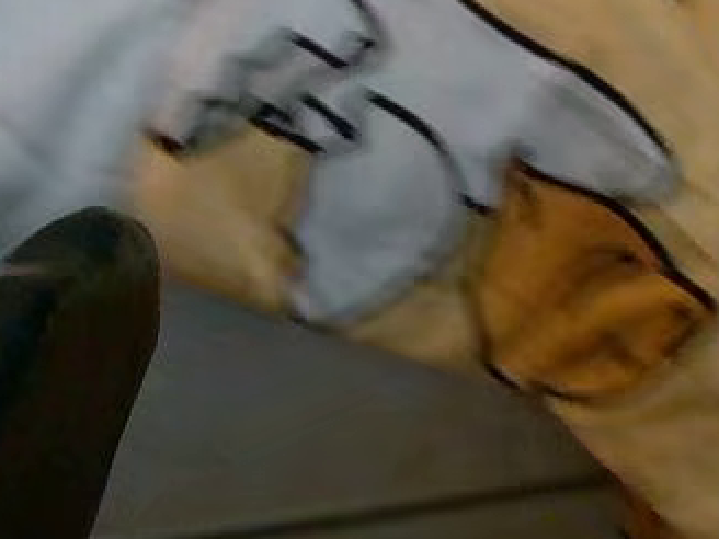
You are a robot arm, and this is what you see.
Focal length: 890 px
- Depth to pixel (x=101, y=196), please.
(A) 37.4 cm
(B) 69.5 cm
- A
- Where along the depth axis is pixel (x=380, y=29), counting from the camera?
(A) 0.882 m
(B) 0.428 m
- B
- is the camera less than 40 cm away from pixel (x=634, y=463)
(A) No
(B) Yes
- A
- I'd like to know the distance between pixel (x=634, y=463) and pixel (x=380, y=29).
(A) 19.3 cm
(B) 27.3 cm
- B
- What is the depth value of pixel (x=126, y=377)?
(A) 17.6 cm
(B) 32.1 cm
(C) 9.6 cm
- C
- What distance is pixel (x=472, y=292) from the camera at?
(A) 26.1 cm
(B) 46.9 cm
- B
